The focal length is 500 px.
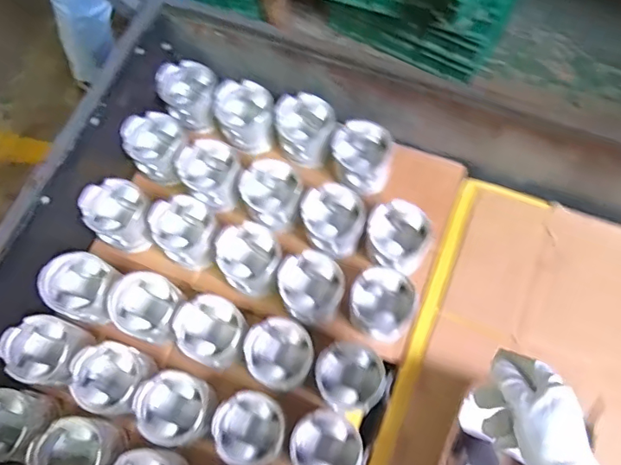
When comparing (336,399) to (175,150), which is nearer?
(336,399)

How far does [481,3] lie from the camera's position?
1.17 metres

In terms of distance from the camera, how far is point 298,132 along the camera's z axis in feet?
2.64

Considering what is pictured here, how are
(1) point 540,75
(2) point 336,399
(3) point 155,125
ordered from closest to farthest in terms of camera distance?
(2) point 336,399, (3) point 155,125, (1) point 540,75

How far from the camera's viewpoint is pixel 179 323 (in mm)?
703

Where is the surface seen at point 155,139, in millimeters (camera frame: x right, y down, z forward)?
(-254, -152, 847)

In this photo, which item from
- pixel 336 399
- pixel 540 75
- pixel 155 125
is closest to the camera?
pixel 336 399

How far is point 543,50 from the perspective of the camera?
1.51 meters

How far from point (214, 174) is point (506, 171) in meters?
0.47

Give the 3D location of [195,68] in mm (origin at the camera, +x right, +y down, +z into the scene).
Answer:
(-187, -269, 848)

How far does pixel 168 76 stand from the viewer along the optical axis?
832 millimetres

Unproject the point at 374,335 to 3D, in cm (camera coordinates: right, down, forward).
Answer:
(9.3, 15.1, 72.3)

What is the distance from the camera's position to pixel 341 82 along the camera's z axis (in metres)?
0.81

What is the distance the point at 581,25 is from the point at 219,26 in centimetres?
119.6

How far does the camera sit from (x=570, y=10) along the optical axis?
4.747ft

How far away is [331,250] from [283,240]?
8.1 centimetres

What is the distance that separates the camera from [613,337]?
74.1cm

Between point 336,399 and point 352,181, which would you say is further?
point 352,181

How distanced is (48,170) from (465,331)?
627 mm

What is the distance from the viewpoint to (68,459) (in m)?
0.68

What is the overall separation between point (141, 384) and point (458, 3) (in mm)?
1012

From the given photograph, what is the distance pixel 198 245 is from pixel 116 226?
13.4 centimetres
